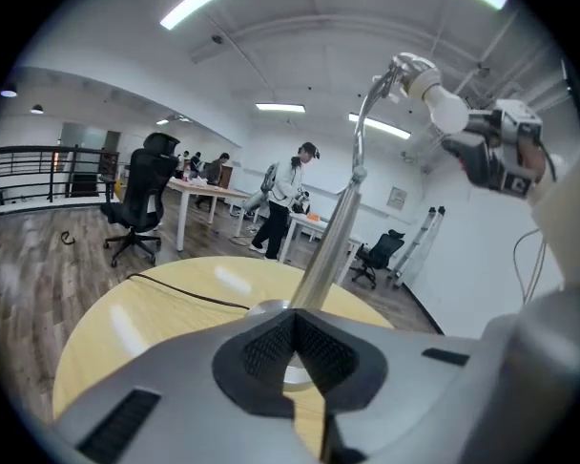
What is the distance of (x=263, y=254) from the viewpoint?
2.200 metres

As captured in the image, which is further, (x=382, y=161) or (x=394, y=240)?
(x=382, y=161)

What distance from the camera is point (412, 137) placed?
2.338 m

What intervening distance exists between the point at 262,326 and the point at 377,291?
8.880 feet

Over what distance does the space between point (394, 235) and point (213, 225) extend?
3.548 metres

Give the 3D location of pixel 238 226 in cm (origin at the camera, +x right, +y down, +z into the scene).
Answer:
(-89.7, -9.6, 245.8)

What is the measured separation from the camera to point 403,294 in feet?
7.425

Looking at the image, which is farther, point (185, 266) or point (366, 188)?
point (366, 188)

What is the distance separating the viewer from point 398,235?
236.7 centimetres

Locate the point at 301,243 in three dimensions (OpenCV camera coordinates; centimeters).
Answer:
(28.7, 28.8, 344.2)

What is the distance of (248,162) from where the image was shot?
14.904ft

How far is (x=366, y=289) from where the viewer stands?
6.879ft

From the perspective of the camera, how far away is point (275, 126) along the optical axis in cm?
414.1

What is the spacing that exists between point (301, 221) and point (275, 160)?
136.21 inches

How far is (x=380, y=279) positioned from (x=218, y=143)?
6.630m

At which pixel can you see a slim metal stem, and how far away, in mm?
(331, 235), 144 mm

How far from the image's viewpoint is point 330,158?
3796 mm

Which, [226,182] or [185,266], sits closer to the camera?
[185,266]
